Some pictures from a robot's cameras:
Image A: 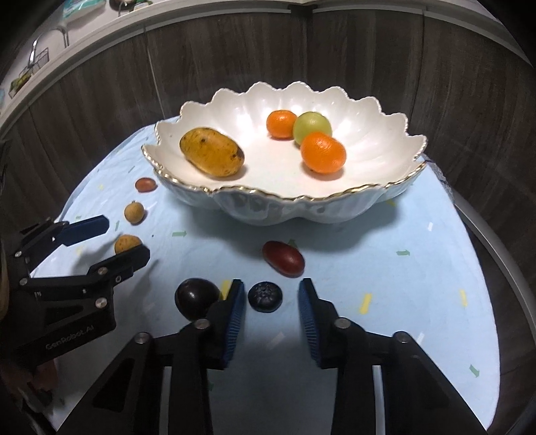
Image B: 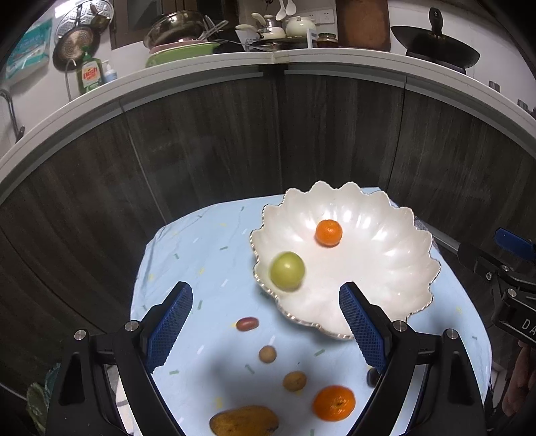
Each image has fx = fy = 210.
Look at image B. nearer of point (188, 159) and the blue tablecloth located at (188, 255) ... The blue tablecloth located at (188, 255)
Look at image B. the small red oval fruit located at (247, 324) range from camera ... 24.9 cm
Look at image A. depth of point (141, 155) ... 27.9 cm
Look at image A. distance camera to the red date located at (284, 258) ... 13.7 cm
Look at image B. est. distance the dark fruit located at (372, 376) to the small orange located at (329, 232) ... 22.7 cm
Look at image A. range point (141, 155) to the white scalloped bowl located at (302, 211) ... 30.6 cm
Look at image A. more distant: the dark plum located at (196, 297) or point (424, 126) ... Point (424, 126)
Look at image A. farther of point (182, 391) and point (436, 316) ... Point (436, 316)
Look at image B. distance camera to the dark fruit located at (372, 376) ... 17.4 cm
